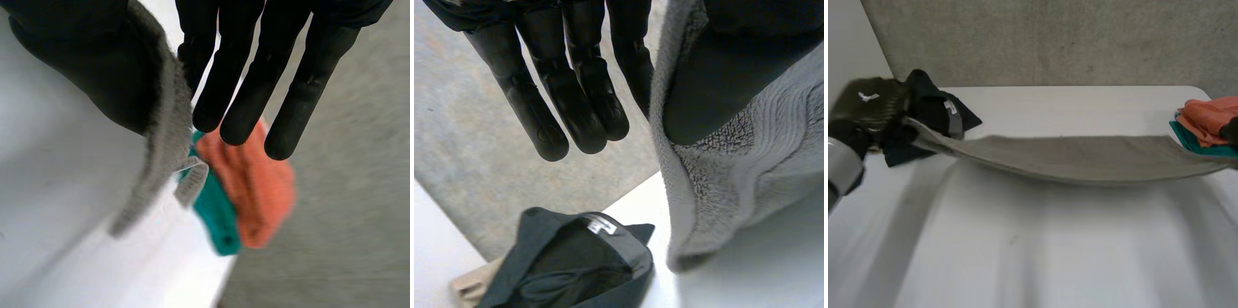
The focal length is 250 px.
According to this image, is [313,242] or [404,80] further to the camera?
[313,242]

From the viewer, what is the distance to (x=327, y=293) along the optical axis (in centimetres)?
94.7

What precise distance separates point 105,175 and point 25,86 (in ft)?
0.403

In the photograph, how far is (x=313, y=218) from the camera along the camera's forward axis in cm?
83.0

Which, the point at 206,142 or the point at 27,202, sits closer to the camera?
the point at 27,202

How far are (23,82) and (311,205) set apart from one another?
0.810 metres

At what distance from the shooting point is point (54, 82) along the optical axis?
283 millimetres

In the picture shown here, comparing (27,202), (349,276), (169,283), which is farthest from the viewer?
(349,276)

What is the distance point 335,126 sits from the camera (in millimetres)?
674

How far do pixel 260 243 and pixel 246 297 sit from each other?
3.347 ft

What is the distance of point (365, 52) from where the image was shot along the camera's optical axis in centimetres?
57.5

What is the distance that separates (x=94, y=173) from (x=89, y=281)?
110 mm

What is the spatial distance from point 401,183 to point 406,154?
8.6cm

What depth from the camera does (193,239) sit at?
36.6cm

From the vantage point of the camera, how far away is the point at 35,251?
21.9 cm

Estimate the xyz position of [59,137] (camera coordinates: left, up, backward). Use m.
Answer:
(0.153, 0.015, -0.267)

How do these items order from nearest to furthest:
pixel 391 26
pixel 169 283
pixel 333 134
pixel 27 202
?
pixel 27 202
pixel 169 283
pixel 391 26
pixel 333 134

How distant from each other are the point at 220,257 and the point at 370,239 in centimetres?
62.5

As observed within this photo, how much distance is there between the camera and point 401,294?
0.812 metres

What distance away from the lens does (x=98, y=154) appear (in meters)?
0.295

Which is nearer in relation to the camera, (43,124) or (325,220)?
(43,124)

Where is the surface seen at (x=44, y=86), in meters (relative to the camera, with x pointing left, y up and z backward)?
(0.172, 0.071, -0.273)

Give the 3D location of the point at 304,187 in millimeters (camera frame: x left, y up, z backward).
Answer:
(-320, -113, -796)
